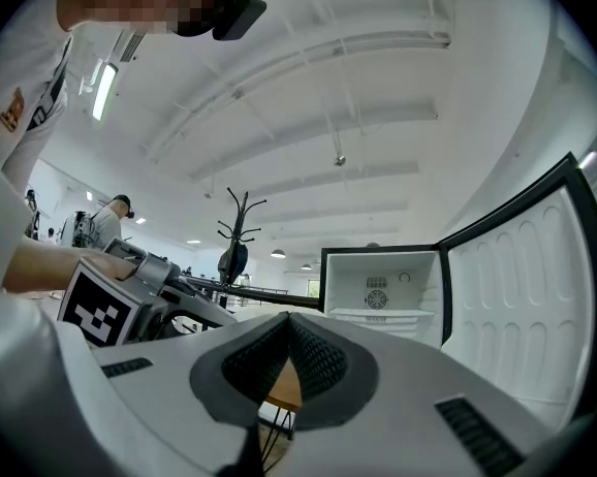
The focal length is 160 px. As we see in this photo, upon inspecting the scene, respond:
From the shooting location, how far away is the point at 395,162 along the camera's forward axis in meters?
3.825

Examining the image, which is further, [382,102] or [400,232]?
[400,232]

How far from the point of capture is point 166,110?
2148 mm

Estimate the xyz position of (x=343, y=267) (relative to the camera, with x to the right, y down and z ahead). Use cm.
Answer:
(25.3, 16.6, 86.0)

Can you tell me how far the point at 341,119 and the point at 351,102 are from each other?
46.9cm

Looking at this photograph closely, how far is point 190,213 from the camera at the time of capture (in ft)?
20.471

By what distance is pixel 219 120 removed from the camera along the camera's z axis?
286.4cm

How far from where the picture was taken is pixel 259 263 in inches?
302.75

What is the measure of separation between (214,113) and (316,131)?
7.777ft

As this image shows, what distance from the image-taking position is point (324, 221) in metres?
6.618

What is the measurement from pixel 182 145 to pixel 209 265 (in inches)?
212.94

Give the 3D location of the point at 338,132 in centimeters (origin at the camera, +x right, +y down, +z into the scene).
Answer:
(94.9, -242.4, 312.2)

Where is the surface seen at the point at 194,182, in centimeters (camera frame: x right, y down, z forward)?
(-370.5, -200.9, 469.7)

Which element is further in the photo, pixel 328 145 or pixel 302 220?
pixel 302 220

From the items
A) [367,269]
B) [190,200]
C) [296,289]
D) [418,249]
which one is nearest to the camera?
[418,249]

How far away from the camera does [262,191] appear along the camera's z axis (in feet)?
17.931

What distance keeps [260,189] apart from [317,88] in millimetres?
3798

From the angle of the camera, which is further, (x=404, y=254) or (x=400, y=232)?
(x=400, y=232)

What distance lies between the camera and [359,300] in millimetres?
850

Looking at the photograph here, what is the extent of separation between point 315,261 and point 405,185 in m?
4.954

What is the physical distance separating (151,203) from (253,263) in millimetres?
5627

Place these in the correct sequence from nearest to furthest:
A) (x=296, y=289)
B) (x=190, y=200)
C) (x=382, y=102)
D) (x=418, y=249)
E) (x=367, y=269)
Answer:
(x=418, y=249) < (x=367, y=269) < (x=382, y=102) < (x=190, y=200) < (x=296, y=289)

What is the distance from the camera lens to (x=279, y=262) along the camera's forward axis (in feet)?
25.497
